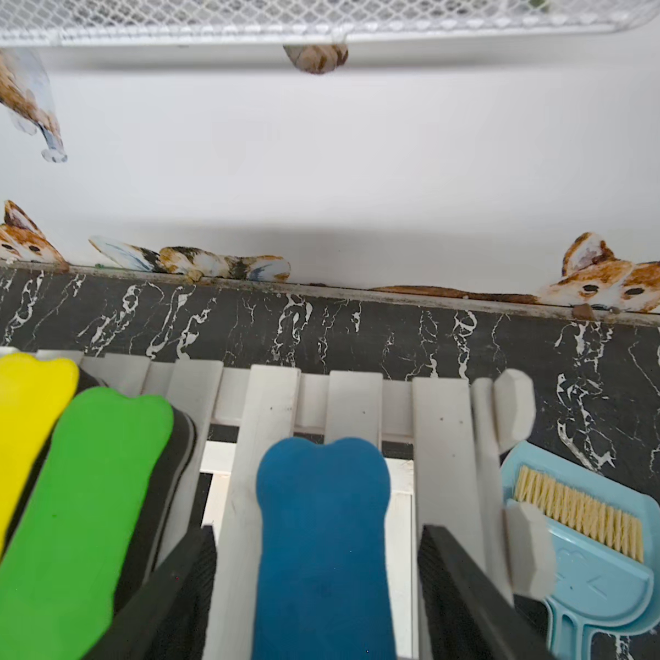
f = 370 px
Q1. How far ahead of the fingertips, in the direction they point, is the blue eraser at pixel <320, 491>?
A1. Something like 0.5 inches.

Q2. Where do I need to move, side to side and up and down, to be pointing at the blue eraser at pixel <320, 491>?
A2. Shift it 0.0 inches to the right and 0.2 inches up.

